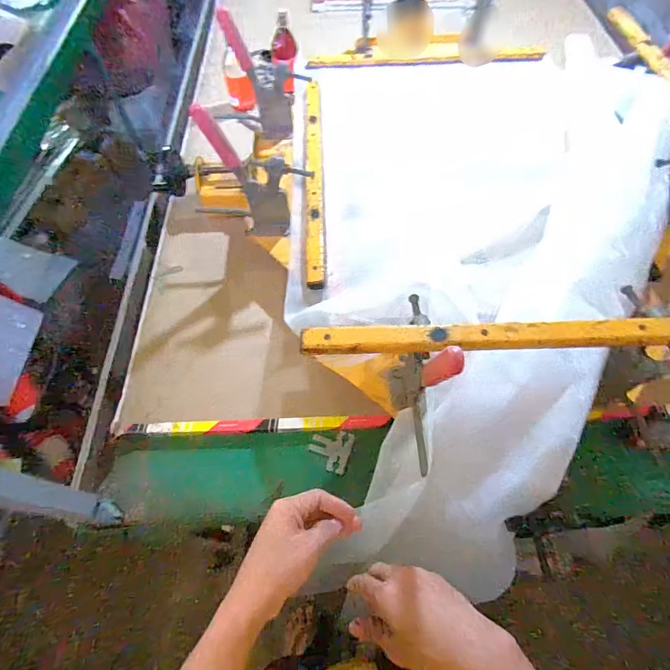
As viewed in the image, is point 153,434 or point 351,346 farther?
point 153,434

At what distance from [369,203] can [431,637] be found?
66.0 centimetres

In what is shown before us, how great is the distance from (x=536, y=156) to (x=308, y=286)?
49.1cm

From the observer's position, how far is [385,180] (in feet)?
2.600

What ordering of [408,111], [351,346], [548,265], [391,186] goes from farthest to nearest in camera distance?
[408,111], [391,186], [548,265], [351,346]

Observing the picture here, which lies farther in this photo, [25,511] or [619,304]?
[619,304]

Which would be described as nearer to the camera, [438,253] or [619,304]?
[619,304]

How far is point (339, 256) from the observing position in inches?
27.86

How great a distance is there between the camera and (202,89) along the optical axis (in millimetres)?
1142

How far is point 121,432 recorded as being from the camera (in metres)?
0.627

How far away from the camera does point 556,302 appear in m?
0.533

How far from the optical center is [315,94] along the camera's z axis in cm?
94.7

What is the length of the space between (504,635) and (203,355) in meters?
0.556

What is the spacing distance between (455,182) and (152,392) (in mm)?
665

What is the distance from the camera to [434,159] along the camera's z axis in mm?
817

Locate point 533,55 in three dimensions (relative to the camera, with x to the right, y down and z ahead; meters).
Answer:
(0.482, -0.681, 0.982)

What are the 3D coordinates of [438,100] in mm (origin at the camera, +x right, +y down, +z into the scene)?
(242, -550, 946)

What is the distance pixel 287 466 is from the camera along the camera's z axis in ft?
2.063

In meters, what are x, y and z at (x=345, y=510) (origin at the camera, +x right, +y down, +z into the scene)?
(0.011, 0.186, 0.428)

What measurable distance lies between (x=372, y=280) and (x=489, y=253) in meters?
0.189

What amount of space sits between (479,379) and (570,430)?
123mm

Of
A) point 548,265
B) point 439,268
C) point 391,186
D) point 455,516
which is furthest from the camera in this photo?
point 391,186

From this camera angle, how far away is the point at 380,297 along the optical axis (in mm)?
628
